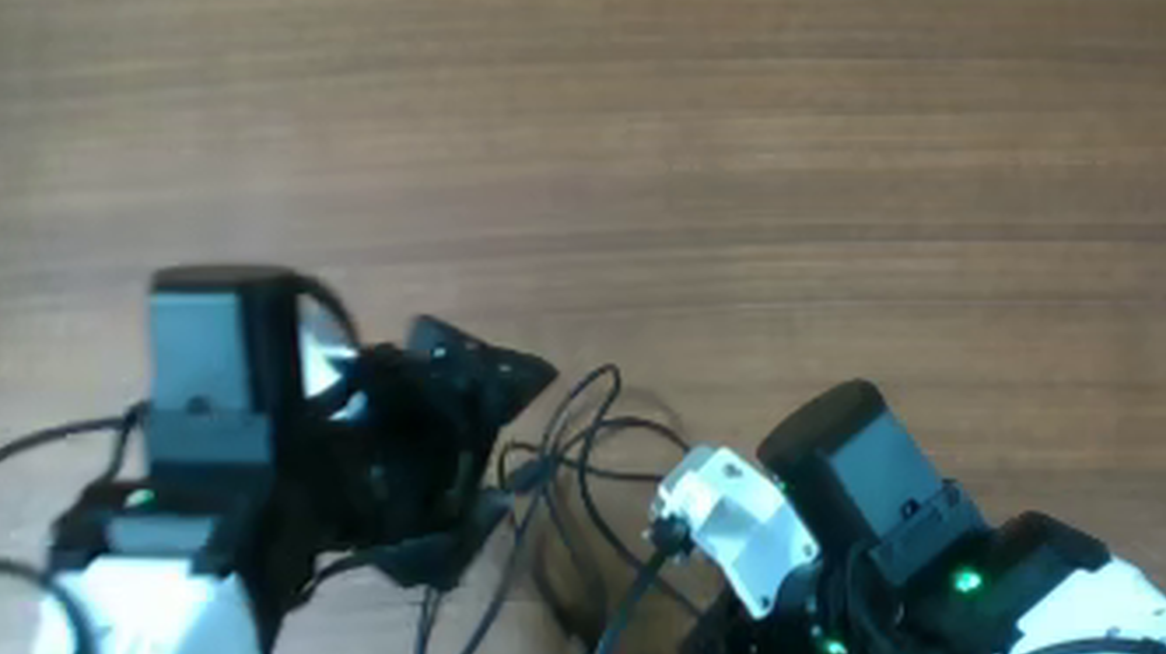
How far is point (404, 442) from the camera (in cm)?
71.4
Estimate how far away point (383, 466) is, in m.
0.700
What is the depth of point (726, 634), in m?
0.736
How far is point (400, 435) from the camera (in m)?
0.715
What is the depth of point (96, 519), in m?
0.575
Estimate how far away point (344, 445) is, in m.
0.689
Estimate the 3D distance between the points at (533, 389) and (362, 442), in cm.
9.0
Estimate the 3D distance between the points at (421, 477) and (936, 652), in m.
0.251
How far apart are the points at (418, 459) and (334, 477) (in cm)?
4.7
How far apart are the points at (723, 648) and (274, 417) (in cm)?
22.3
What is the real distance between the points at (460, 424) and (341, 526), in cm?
6.8
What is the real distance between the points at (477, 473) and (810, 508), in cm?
16.3
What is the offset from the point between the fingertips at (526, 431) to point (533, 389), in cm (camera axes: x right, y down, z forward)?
1.2, -1.4, -6.9
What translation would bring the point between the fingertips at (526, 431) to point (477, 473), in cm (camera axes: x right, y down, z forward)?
-1.2, 2.6, -8.2
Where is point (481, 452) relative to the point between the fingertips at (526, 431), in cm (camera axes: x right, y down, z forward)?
-0.9, 1.7, -9.1
